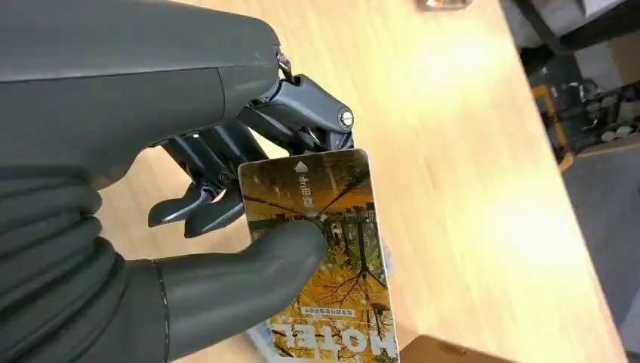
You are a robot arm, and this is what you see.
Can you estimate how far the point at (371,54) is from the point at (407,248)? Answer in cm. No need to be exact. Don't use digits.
nineteen centimetres
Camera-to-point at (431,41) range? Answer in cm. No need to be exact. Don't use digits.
thirty-eight centimetres
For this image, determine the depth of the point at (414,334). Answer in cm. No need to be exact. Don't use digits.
twenty-nine centimetres
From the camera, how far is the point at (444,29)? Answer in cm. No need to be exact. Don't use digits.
thirty-nine centimetres
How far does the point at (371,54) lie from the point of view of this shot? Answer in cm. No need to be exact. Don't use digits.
thirty-two centimetres
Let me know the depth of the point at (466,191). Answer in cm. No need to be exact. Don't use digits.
thirty-seven centimetres
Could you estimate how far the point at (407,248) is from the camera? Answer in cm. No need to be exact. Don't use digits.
thirty centimetres
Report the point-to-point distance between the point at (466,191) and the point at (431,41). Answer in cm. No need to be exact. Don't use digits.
eighteen centimetres
